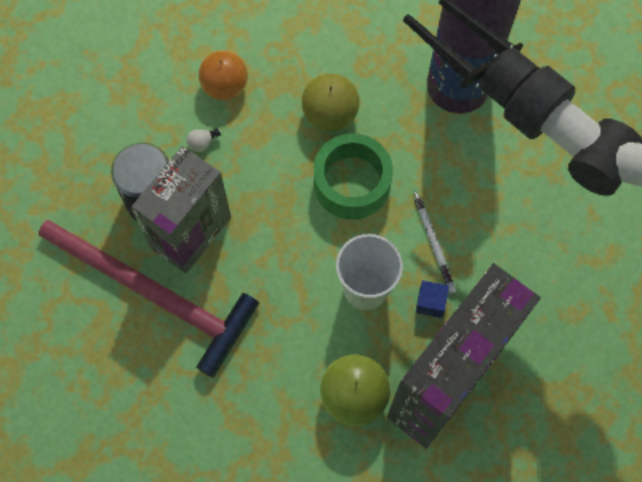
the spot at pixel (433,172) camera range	4.5 ft
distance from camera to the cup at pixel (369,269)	4.4 ft
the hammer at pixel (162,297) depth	4.3 ft
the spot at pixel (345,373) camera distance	4.0 ft
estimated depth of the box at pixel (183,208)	3.9 ft
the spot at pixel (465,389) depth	3.5 ft
